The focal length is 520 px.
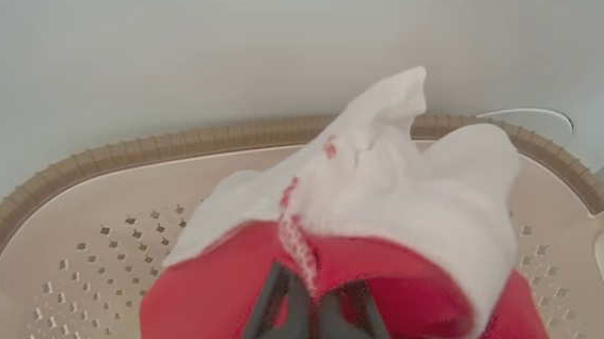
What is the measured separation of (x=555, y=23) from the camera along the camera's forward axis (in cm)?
21.2

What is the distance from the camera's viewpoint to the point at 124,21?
221mm

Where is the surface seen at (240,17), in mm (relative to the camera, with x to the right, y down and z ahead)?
(-25, -61, 216)

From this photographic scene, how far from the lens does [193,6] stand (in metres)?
0.212

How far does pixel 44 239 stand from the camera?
24.4 cm

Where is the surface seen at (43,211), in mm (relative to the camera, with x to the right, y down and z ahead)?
(-120, 20, 244)

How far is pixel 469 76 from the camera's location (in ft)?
0.808

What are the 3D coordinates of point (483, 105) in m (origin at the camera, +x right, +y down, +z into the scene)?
(0.093, -0.033, 0.268)

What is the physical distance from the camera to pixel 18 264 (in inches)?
9.30

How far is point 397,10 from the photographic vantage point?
0.209m

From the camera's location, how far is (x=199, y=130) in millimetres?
269

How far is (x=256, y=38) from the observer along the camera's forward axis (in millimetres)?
228
